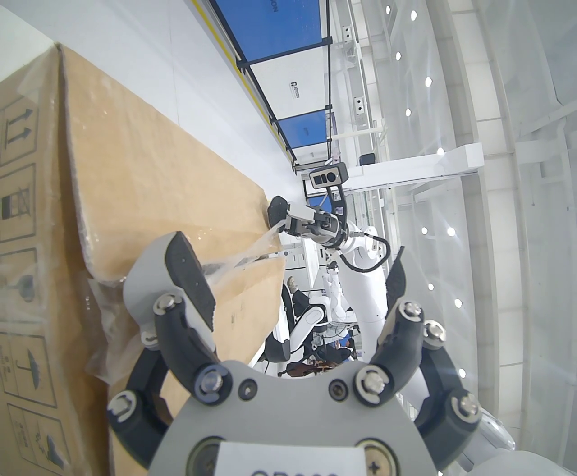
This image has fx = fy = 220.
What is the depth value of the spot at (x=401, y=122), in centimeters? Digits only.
637.5
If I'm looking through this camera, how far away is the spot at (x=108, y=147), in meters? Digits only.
0.108
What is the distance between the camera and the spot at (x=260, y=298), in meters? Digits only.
0.299
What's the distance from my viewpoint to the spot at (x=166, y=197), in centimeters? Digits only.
14.7
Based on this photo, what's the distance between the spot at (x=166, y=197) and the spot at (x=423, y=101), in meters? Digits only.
7.973
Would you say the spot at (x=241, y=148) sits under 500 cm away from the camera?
Yes.
